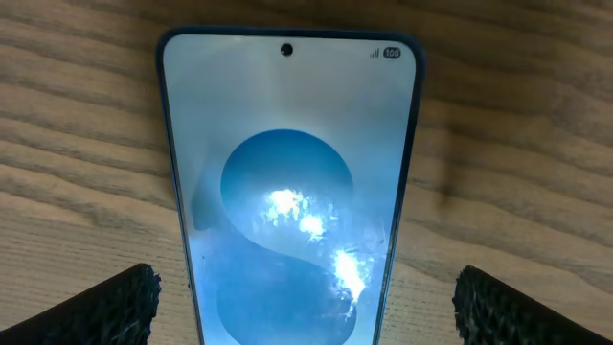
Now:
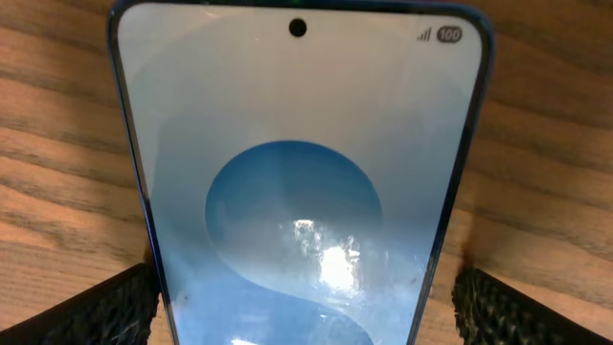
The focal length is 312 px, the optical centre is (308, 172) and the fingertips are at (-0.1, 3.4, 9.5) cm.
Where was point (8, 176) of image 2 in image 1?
[58, 169]
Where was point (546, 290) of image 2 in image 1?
[484, 248]
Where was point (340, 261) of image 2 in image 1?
[318, 224]
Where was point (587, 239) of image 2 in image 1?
[507, 201]
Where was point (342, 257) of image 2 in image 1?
[322, 221]
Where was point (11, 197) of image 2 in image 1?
[59, 185]
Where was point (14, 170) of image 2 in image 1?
[62, 163]
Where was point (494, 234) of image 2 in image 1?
[435, 201]
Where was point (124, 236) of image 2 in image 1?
[142, 213]
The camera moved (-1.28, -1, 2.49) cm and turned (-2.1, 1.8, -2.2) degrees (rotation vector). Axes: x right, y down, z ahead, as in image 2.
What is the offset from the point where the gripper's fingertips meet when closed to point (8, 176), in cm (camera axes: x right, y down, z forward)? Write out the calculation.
In image 1: (58, 169)
Lens distortion: small
Without the rotation = (58, 169) rotated by (2.1, -1.8, 2.2) degrees = (42, 147)
Parallax in x = 42 - 8 = 34 px
Pixels from centre = 42 - 308 = -266 px
Depth = (focal length * move right - pixels from centre * move ahead) / parallax = (312 * (-1.28) - (-266) * 2.49) / 34 = (-399.36 - (-662.34)) / 34 = 262.98 / 34 = 7.7 cm
Right of the camera ~ -7.6 cm
Down from the camera ~ 0.1 cm
Offset = (right, down, depth) - fingertips = (-7.6, 0.1, 7.7) - (-0.1, 3.4, 9.5) = (-7.5, -3.3, -1.8) cm
Is that point where the fingertips would close? no
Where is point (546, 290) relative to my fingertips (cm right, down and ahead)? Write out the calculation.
In image 1: (484, 248)
Lens distortion: small
Without the rotation = (484, 248) rotated by (2.1, -1.8, 2.2) degrees = (467, 241)
Parallax in x = 467 - 546 = -79 px
Pixels from centre = 467 - 308 = 159 px
Depth = (focal length * move right - pixels from centre * move ahead) / parallax = (312 * (-1.28) - 159 * 2.49) / (-79) = (-399.36 - 395.91) / (-79) = -795.27 / (-79) = 10.1 cm
Right of the camera = (x - centre x) * depth / focal length = (546 - 308) * 10.1 / 312 = 7.7 cm
Down from the camera = (y - centre y) * depth / focal length = (290 - 172) * 10.1 / 312 = 3.8 cm
Offset = (right, down, depth) - fingertips = (7.7, 3.8, 10.1) - (-0.1, 3.4, 9.5) = (7.8, 0.4, 0.6) cm
Is that point where the fingertips would close? no
